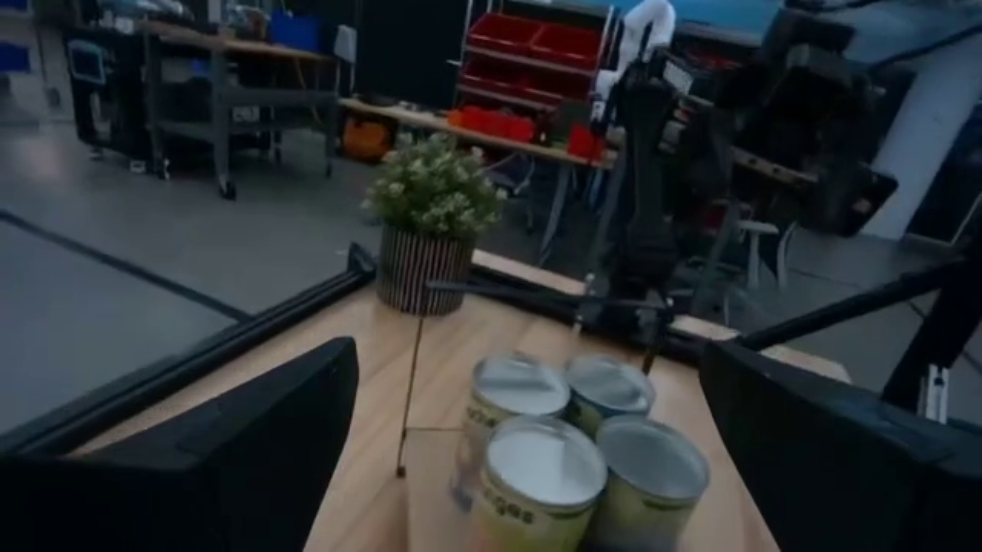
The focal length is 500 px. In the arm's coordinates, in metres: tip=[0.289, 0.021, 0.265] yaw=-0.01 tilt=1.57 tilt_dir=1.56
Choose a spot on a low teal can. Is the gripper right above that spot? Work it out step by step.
Low teal can: at (611, 388)
Where the gripper would land: below the picture
Error right in the picture ≈ 0.102 m
Error up in the picture ≈ 0.212 m
Picture right, in the arm's axes = (cos(yaw), sin(yaw)) = (cos(-0.01), sin(-0.01)) = (1.000, -0.010)
Picture up, in the arm's axes = (-sin(yaw), cos(yaw)) = (0.010, 1.000)
Move = error right × picture right + error up × picture up = 0.102 × (1.000, -0.010) + 0.212 × (0.010, 1.000) = (0.104, 0.211) m
New position = tip + move = (0.289, 0.021) + (0.104, 0.211) = (0.393, 0.232) m
Distance to move = √(0.104² + 0.211²) = 0.235 m
Lined up (within 0.02 m)? 0.235 ≥ 0.02, so no
